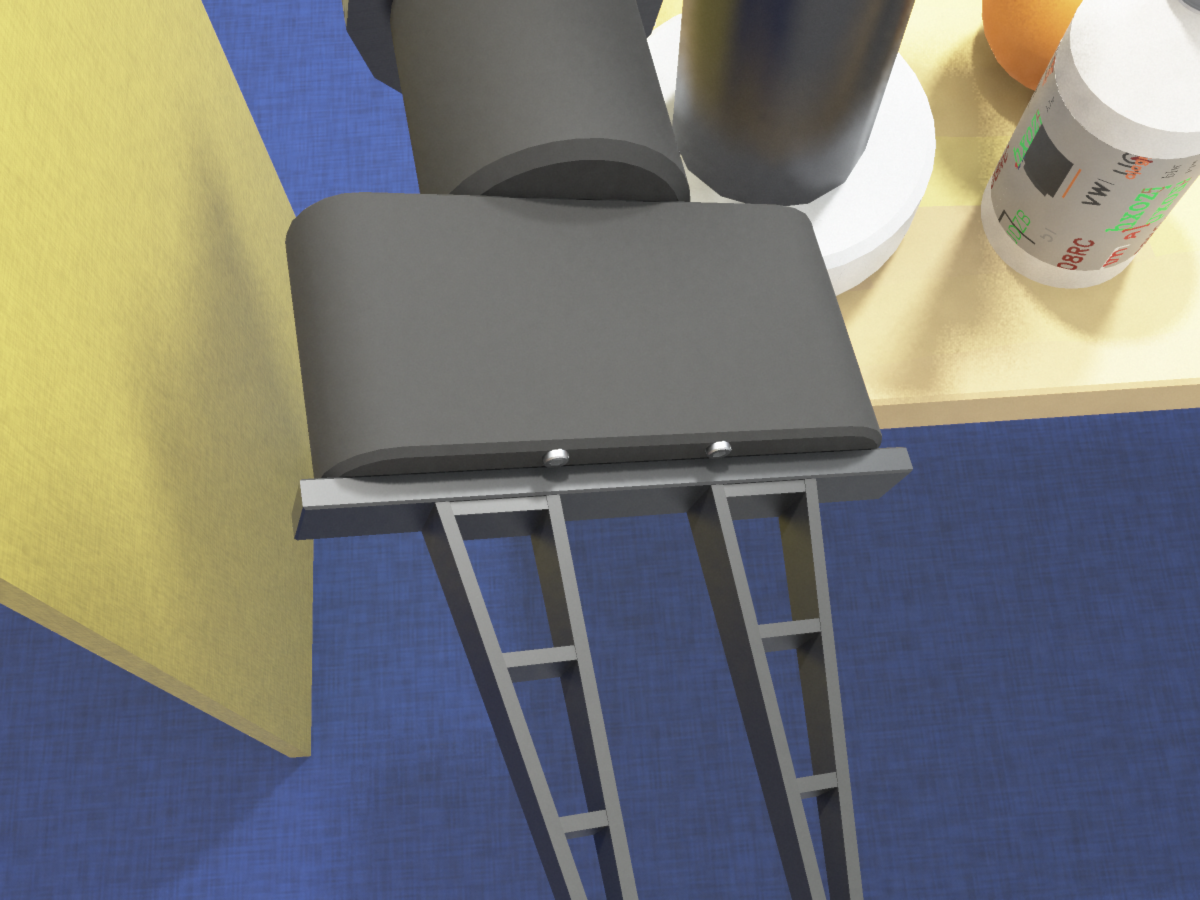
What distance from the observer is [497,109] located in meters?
0.252

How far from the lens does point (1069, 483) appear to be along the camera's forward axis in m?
1.313

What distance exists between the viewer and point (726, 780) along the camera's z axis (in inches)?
47.47

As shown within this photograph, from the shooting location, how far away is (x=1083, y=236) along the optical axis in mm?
473

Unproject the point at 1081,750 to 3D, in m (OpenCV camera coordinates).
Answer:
(0.469, 0.293, 1.215)

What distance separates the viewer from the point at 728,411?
0.805 feet

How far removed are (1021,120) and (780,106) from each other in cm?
11.3

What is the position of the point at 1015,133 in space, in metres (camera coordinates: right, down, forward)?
(0.161, -0.122, 0.482)

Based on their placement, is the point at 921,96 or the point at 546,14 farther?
the point at 921,96

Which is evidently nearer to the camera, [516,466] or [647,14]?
[516,466]

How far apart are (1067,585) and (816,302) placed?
110.9 centimetres

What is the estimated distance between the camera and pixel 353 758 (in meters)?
1.215

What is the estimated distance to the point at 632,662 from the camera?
4.091 feet

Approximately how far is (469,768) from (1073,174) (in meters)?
0.915

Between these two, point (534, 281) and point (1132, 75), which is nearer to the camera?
point (534, 281)

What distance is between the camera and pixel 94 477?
28.18 inches

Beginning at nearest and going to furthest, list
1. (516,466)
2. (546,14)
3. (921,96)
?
(516,466)
(546,14)
(921,96)

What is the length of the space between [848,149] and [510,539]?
0.876 meters

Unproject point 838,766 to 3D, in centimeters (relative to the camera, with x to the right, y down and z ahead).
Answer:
(4.4, 5.8, 23.0)

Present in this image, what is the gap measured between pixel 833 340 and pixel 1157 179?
236 mm

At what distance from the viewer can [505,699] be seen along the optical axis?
215mm

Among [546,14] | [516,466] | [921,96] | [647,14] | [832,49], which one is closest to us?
[516,466]

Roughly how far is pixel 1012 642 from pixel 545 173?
111.7cm
